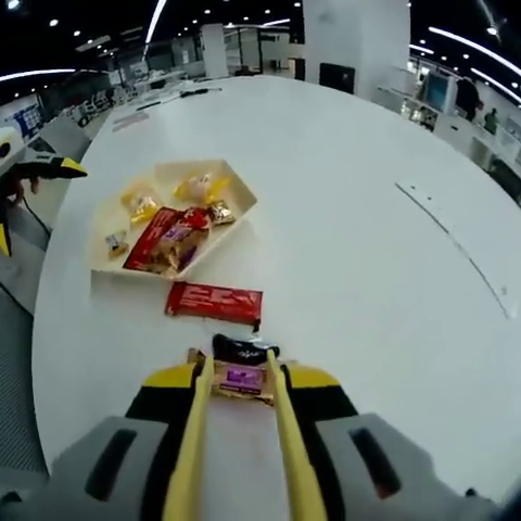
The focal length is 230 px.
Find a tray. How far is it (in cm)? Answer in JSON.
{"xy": [111, 217], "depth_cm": 27.3}
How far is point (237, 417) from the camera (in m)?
0.141
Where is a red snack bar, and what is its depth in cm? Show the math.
Position in the image: (229, 304)
Edge pixels: (212, 317), (216, 287)
Size in the image = √((216 - 212)² + (317 - 287)²) = 30 px
True size ≈ 2.6 cm
Distance = focal length · true size / size in the image = 230 · 2.6 / 30 = 19.9 cm
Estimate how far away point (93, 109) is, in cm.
416.6
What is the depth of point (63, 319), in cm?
19.8
